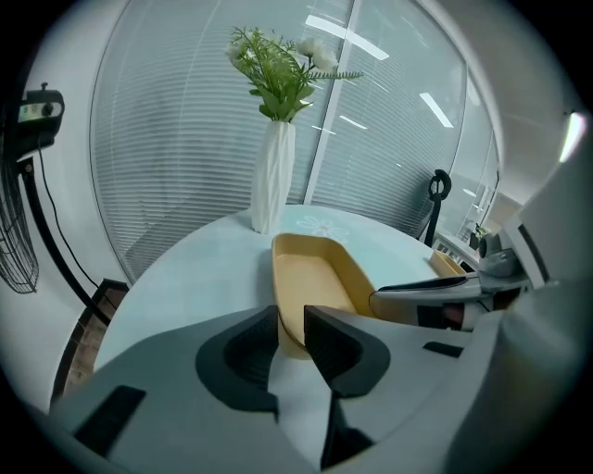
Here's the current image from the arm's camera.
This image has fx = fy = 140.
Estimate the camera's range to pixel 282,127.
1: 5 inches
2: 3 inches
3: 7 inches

3: 7 inches

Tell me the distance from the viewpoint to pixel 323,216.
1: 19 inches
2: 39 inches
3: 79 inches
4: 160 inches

1: 19 inches

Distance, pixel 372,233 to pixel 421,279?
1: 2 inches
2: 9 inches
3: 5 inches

2: 9 inches

